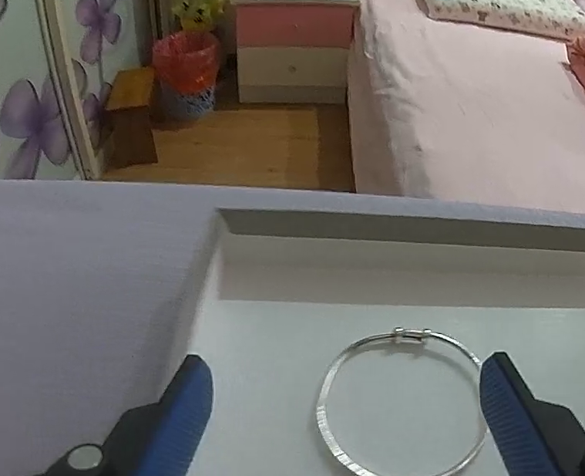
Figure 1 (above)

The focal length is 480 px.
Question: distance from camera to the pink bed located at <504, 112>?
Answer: ~98.1cm

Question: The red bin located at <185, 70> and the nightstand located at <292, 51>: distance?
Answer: ~40.6cm

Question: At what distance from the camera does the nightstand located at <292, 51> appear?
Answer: ~170.4cm

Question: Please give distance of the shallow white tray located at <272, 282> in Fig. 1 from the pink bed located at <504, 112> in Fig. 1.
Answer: ~95.6cm

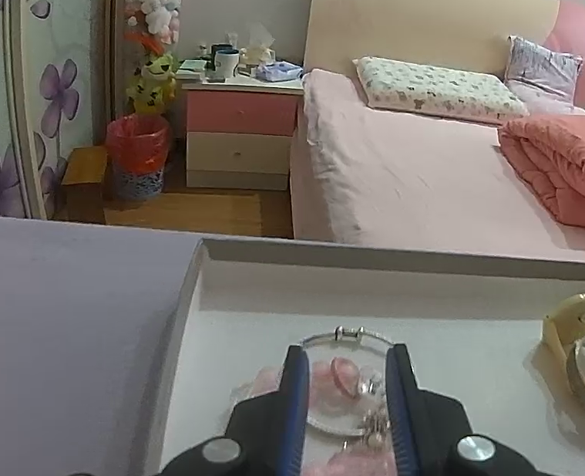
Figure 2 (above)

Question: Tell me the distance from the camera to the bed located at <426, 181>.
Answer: ~118.8cm

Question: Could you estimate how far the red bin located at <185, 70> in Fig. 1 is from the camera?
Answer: ~163.9cm

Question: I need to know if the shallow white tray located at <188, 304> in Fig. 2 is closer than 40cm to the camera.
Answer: Yes

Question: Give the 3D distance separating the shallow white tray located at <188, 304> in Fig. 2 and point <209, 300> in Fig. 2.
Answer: ~3.3cm

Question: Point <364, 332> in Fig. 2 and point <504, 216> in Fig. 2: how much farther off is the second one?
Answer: ~82.1cm

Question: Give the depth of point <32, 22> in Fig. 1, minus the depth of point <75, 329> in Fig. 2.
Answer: 80.6cm

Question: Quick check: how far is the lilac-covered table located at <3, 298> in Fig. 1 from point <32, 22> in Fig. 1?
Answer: ~118.1cm

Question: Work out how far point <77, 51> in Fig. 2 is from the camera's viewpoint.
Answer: ~159.7cm

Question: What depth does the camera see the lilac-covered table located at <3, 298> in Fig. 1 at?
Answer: ~21.8cm

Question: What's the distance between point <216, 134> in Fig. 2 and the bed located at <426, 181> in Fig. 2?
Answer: ~97.0cm

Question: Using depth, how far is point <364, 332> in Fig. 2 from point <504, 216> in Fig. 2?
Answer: ~95.6cm

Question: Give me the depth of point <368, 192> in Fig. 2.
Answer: ~111.6cm

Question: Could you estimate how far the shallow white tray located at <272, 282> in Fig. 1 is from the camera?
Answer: ~21.9cm

